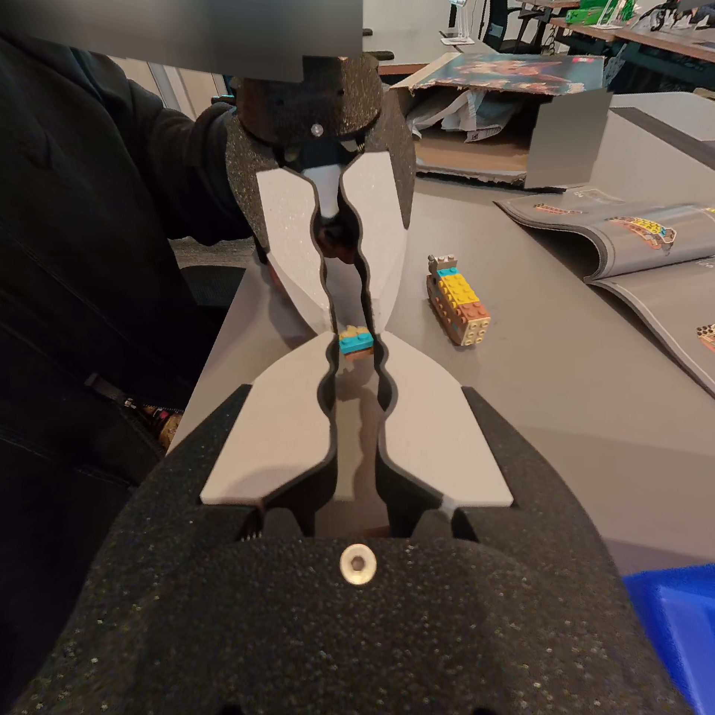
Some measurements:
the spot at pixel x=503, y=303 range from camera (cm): 25.4
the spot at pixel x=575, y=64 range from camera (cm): 46.1
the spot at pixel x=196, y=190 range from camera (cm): 29.7
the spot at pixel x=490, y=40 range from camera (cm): 314.6
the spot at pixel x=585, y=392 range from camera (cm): 19.8
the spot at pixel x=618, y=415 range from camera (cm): 18.7
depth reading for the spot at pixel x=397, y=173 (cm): 15.0
